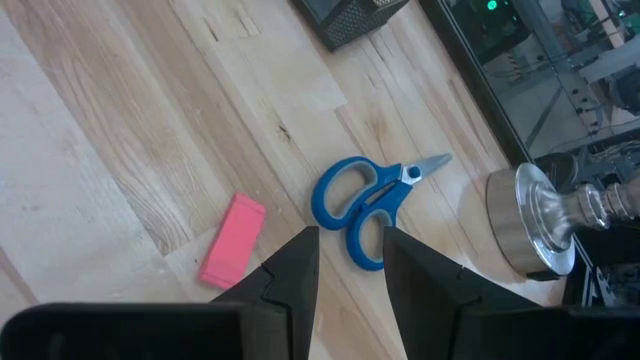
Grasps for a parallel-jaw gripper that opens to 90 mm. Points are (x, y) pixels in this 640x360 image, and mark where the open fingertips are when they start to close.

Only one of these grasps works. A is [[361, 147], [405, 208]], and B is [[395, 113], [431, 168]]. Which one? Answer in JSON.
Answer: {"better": "A", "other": "slips"}

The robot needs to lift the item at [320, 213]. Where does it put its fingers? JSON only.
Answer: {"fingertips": [[332, 152], [390, 230]]}

